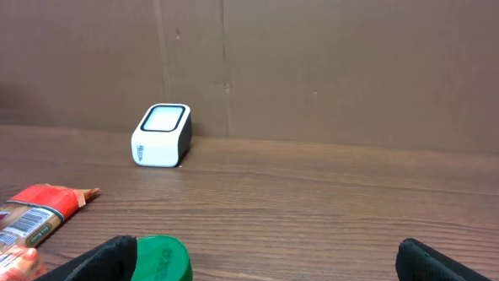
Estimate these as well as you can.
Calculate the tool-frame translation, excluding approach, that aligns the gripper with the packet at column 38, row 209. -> 30.0 cm to the left, 14.5 cm down
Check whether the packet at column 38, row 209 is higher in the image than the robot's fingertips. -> yes
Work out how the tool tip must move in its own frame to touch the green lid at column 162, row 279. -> 7.7 cm to the left, 9.7 cm down, 7.0 cm forward
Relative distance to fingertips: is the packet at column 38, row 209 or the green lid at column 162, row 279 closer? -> the green lid
